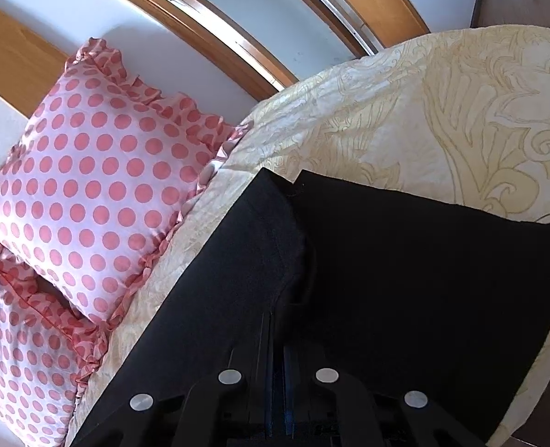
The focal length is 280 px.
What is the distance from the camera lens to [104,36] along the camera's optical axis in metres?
0.46

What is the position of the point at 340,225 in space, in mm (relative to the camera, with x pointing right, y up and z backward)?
(34, -1, -147)

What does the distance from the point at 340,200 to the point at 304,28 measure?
8.998ft

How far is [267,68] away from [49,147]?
7.143ft

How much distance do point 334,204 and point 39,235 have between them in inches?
18.14

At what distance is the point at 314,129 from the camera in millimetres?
248

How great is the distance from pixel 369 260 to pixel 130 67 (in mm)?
629

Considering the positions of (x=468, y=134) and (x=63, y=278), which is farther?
(x=63, y=278)

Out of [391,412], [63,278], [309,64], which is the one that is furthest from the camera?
[309,64]

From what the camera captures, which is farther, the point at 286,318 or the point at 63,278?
the point at 63,278

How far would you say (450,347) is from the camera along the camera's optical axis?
3.07 inches

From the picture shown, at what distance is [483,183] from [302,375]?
0.11 meters

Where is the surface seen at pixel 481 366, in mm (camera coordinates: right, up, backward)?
(67, -45, -66)

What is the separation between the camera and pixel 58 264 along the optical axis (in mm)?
366

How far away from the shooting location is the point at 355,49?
2.38 metres

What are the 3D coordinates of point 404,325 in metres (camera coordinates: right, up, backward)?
(0.049, -0.038, -0.095)

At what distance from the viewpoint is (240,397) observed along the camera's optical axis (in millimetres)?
68

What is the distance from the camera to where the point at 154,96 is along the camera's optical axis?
475 millimetres

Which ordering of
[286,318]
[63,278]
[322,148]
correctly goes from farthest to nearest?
1. [63,278]
2. [322,148]
3. [286,318]

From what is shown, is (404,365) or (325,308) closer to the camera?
(404,365)

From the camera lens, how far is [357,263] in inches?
4.99

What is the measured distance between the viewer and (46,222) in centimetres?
34.9

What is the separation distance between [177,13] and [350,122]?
617 mm
